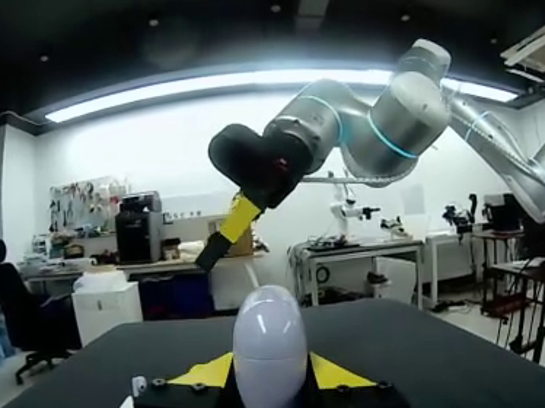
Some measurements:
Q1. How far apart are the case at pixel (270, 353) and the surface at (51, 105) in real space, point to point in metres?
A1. 3.9 metres

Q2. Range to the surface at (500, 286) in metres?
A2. 2.5 metres

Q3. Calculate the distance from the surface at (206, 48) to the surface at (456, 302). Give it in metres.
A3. 3.7 metres

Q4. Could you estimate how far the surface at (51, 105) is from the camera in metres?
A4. 2.8 metres

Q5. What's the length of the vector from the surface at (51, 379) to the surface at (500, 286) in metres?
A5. 3.6 metres

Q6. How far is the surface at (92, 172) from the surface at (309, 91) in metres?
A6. 3.5 metres

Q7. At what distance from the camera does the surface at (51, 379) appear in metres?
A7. 0.3 metres

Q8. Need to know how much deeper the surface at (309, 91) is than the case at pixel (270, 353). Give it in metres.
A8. 0.4 metres

